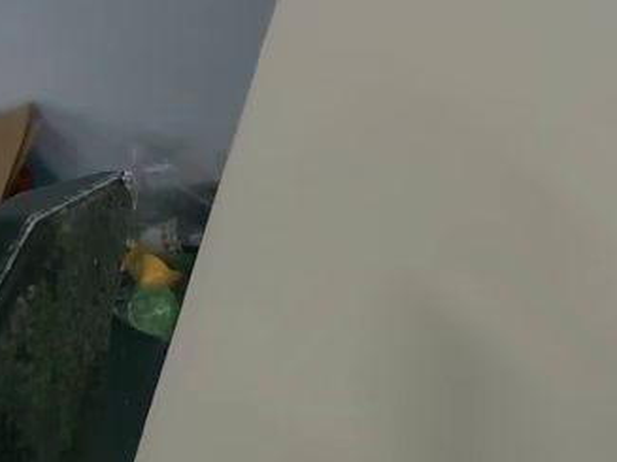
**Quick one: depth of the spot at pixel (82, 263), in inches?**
3.3 inches.

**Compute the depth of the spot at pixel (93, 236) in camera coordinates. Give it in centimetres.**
Maybe 9.0 centimetres.

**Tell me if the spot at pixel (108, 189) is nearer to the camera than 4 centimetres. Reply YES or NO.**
NO

